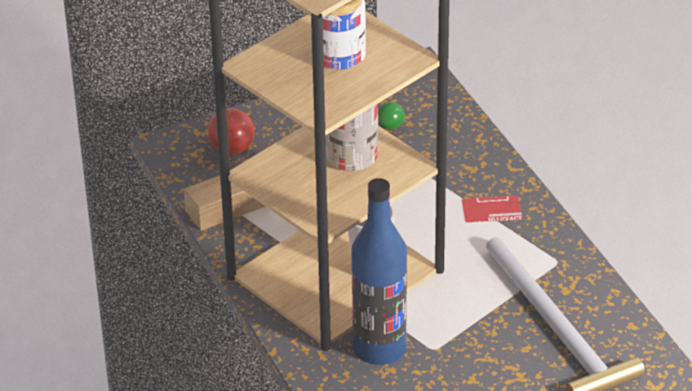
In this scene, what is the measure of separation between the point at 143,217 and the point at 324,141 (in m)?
1.095

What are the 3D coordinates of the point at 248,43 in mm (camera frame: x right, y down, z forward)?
(-165, -257, 3933)

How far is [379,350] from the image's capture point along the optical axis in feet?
10.631

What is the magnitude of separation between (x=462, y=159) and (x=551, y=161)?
146.1cm

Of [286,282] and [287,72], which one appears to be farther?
[286,282]

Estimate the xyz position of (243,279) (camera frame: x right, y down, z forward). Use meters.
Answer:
(-0.149, 0.123, 3.383)

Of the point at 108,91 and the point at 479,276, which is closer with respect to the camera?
the point at 479,276

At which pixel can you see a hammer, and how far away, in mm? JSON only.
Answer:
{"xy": [565, 328], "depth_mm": 3273}

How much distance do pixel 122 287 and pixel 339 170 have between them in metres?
0.987

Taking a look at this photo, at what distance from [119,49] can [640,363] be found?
1.091 m

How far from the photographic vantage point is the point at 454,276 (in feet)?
11.131

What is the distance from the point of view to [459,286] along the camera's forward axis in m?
3.377

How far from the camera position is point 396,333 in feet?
10.593

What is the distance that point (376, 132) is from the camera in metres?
3.245

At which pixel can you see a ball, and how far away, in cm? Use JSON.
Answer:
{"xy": [391, 115], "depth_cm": 361.9}

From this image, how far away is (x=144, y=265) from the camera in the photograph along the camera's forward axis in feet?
13.592

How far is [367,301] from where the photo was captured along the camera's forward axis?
3.183m

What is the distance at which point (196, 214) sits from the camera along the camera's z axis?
3467mm
